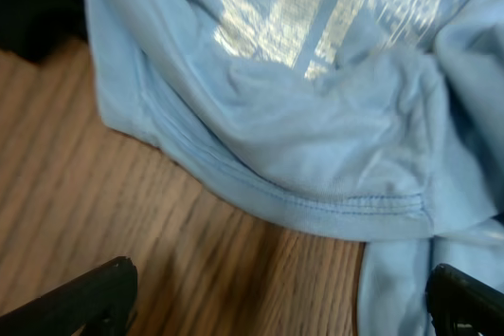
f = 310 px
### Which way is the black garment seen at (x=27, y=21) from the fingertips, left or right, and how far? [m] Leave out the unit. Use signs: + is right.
-0.110

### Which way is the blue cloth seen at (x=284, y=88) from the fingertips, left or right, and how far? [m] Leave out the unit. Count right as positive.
+0.001

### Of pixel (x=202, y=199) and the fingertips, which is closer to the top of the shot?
pixel (x=202, y=199)

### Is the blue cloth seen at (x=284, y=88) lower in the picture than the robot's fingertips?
no

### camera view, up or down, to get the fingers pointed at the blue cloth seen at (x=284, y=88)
up

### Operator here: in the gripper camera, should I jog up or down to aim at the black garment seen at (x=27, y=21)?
up

